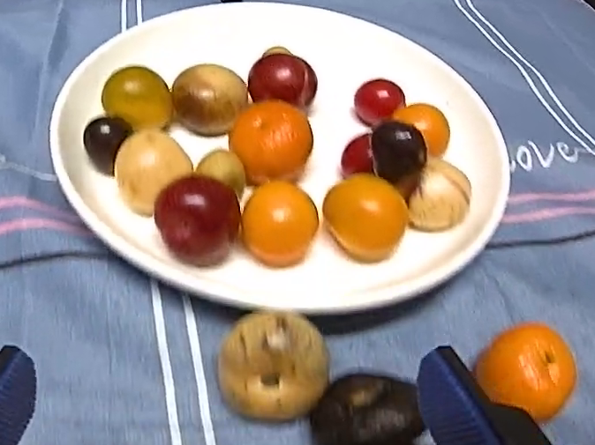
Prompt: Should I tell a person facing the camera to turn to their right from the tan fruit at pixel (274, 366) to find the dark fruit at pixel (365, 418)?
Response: no

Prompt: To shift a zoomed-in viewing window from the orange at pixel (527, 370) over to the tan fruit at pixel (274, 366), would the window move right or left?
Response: left

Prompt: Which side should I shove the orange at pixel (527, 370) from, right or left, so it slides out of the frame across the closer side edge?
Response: left

